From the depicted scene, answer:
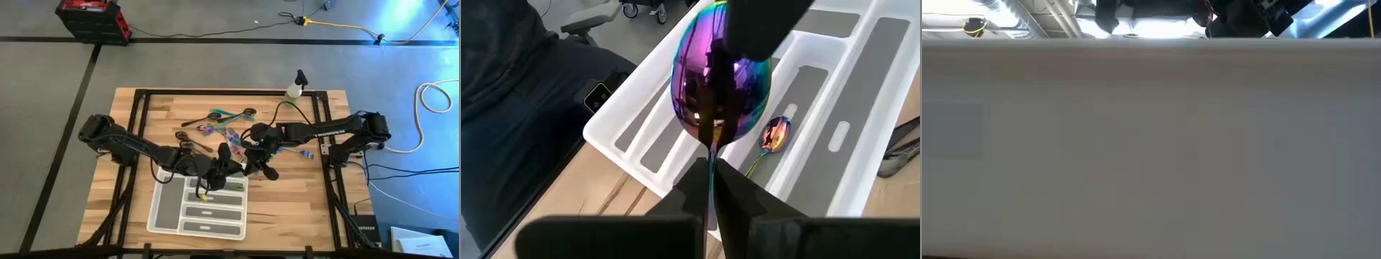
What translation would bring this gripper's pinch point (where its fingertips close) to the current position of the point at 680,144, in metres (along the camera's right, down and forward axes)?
(-0.021, 0.001, 0.187)

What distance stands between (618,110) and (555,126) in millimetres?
358

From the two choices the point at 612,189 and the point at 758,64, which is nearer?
the point at 758,64

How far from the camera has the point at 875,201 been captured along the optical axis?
0.216m

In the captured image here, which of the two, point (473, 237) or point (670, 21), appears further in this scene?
point (670, 21)

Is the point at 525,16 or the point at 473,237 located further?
the point at 525,16

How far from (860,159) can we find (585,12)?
3.036 ft

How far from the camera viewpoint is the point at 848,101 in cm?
26.9

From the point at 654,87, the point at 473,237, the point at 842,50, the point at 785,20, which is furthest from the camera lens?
the point at 473,237

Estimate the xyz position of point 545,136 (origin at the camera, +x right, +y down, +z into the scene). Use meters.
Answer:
(-0.359, 0.017, 0.580)

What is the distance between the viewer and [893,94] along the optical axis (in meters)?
0.256

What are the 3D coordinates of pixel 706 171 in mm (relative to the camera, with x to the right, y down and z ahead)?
(7, 16, 90)

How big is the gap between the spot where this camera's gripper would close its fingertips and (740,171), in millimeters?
162

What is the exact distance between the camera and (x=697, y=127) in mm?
95

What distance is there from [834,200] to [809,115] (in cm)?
9.8

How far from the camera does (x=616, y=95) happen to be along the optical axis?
329 millimetres

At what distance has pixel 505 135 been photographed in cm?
55.7

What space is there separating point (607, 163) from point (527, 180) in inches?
13.30

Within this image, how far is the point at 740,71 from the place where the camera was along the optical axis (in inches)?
3.30

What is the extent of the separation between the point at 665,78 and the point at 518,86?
0.503 meters

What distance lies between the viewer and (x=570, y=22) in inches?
32.84

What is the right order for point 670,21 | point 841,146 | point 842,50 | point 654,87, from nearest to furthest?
point 841,146, point 842,50, point 654,87, point 670,21

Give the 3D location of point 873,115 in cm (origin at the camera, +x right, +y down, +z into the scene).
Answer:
(20.1, -1.5, 25.1)

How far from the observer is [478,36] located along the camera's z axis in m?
0.584

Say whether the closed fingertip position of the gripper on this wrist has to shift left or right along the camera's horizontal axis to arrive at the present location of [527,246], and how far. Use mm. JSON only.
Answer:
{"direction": "left", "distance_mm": 35}

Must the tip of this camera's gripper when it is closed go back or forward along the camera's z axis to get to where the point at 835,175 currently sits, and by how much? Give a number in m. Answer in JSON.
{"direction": "forward", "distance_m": 0.121}

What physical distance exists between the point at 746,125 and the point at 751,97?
0.040 ft
